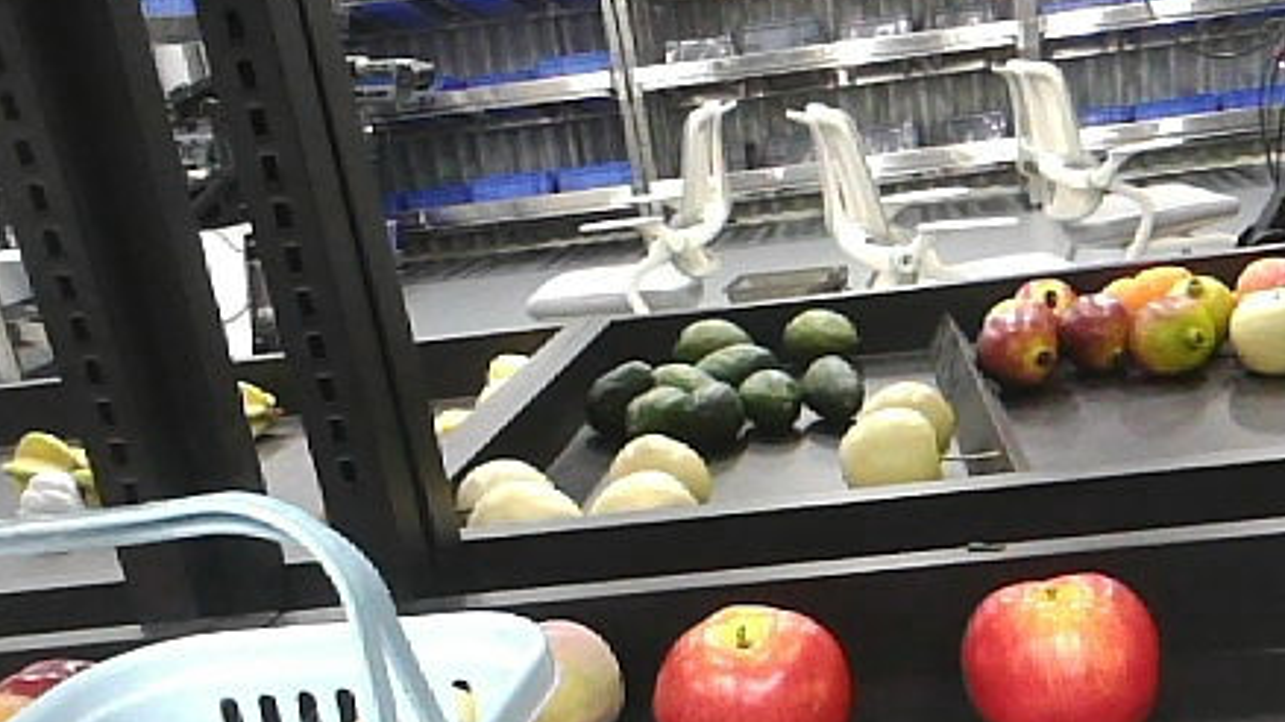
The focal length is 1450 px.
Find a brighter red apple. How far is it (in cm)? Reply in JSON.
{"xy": [1063, 647], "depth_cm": 68.1}
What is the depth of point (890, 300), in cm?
158.4
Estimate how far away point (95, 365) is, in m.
0.837
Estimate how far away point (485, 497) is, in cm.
98.2
